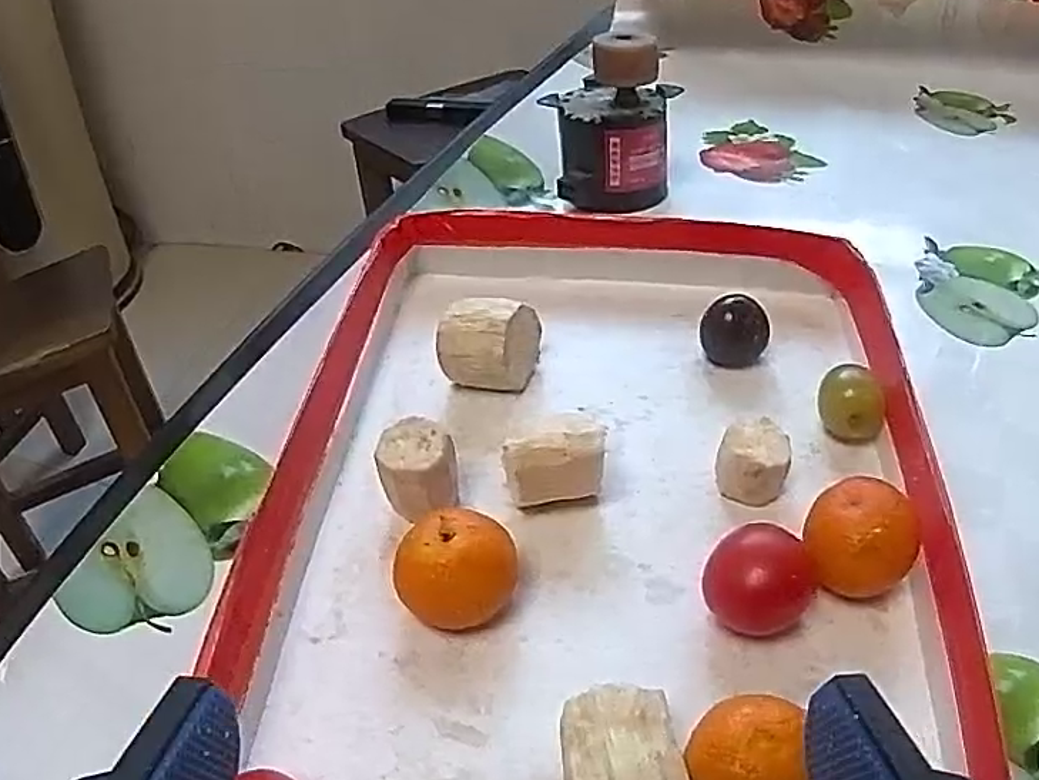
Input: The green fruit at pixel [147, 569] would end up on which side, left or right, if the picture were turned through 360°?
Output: Left.
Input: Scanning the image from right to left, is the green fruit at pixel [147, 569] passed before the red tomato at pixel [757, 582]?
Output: No.
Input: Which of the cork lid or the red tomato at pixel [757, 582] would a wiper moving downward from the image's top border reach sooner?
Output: The cork lid.
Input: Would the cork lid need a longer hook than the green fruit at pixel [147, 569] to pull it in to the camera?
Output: Yes.
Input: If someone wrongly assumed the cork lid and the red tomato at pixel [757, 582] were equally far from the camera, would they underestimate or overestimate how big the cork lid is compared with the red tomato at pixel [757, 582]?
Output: Underestimate.
